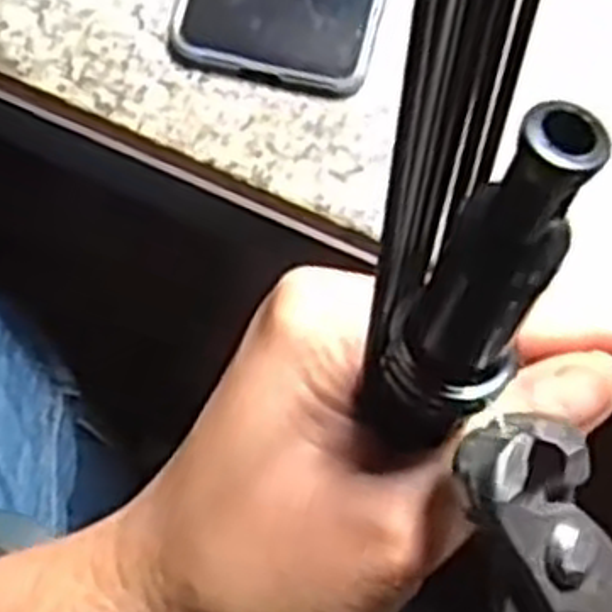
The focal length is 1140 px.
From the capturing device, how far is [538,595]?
20.1cm

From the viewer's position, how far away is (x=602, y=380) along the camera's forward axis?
0.726 ft

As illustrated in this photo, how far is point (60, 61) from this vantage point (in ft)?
1.44

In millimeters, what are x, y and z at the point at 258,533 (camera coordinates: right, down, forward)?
(-9, 44, 221)

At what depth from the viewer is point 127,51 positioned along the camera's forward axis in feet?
1.44

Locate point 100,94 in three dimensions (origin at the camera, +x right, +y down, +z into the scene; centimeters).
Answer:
(-7.6, -7.9, 43.1)

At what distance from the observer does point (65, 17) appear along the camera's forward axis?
1.464ft

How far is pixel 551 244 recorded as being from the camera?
0.570 feet

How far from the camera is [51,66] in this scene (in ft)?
1.44

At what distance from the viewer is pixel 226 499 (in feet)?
0.73

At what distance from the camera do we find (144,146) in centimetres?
43.2
